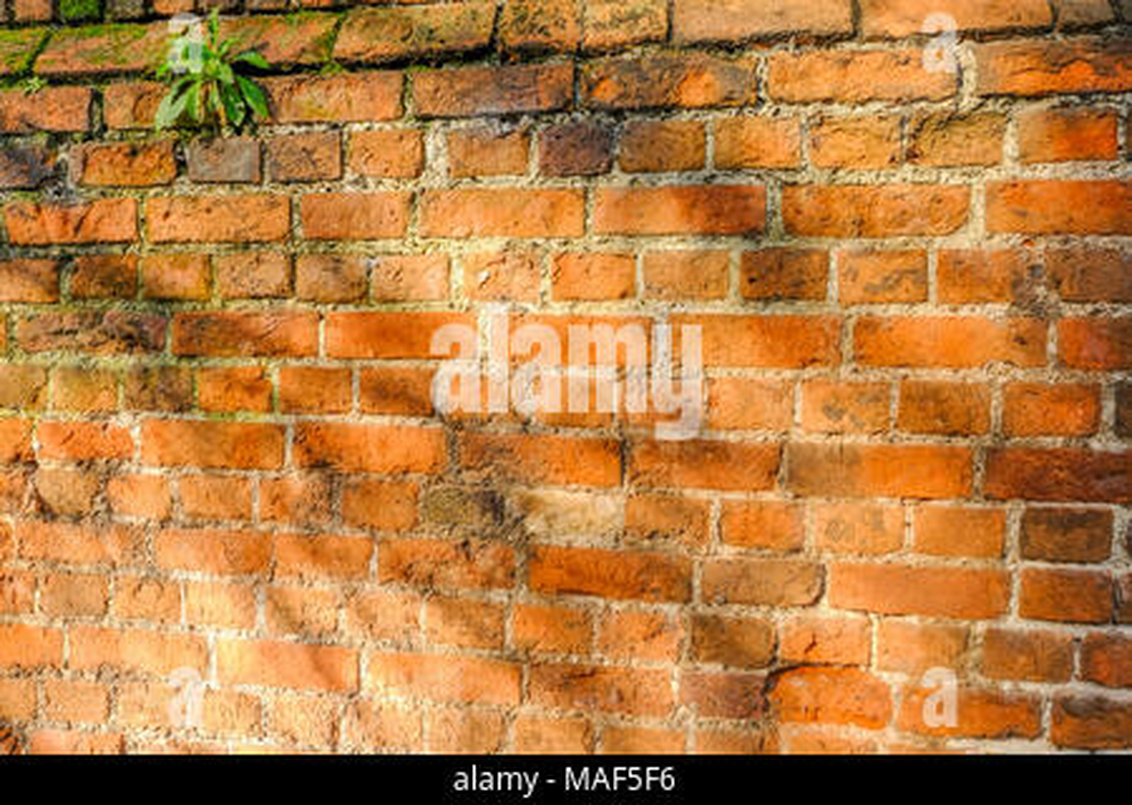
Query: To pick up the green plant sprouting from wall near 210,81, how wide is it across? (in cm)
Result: Roughly 13.6 cm.
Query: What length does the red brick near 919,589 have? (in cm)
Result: Best guess, 21.4 cm.
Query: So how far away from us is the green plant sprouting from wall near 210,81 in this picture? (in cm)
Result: 115.7 cm, roughly.
